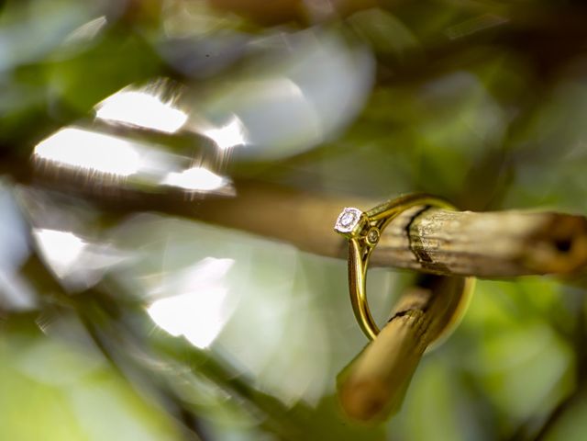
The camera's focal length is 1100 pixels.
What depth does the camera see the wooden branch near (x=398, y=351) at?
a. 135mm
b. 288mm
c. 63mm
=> a.
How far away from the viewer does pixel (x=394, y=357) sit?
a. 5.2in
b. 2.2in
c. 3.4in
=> a.
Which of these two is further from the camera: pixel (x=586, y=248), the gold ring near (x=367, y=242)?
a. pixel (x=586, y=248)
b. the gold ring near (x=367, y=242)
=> b.
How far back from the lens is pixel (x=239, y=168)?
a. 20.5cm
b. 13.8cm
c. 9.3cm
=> a.
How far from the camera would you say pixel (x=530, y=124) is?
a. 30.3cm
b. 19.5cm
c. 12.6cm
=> b.
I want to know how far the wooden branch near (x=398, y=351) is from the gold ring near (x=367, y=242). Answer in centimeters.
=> 2.1cm.
